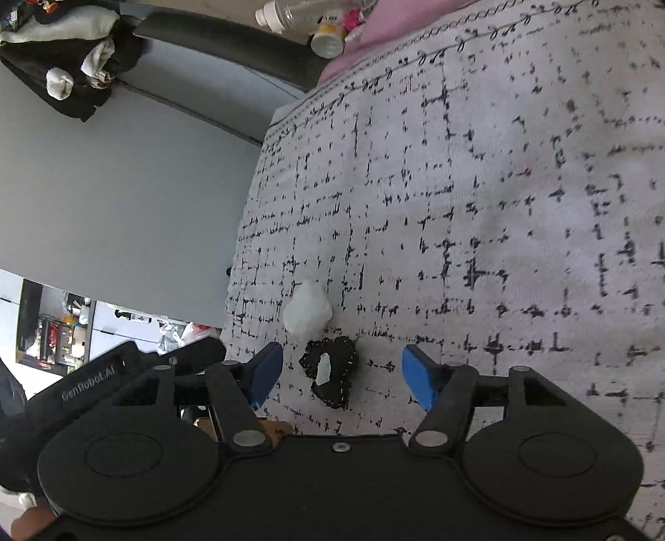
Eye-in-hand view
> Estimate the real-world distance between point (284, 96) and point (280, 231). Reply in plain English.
About 96.0 cm apart.
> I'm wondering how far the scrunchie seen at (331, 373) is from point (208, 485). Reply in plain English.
~18.6 cm
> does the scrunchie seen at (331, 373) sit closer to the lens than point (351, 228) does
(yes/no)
Yes.
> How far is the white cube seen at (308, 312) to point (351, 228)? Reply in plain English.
My estimate is 8.1 cm.
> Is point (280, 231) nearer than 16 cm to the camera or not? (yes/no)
No.
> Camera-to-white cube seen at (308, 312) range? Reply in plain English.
Maybe 25.6 cm.
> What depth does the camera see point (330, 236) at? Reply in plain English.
Point (330, 236) sits about 28.7 cm away.
